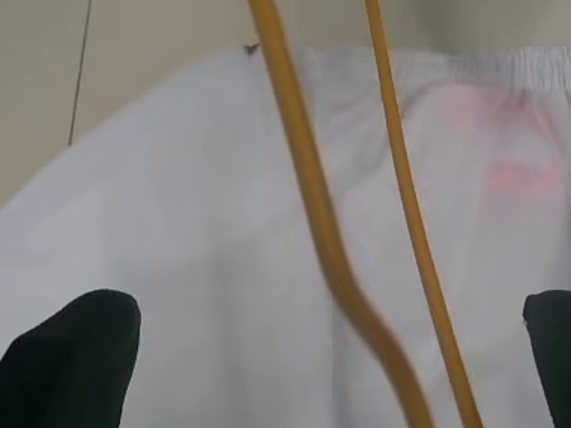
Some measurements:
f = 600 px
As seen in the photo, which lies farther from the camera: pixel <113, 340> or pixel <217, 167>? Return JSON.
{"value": "pixel <217, 167>"}
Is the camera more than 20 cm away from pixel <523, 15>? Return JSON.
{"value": true}
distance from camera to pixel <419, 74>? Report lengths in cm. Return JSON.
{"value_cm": 32.9}
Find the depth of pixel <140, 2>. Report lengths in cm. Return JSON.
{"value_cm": 42.9}
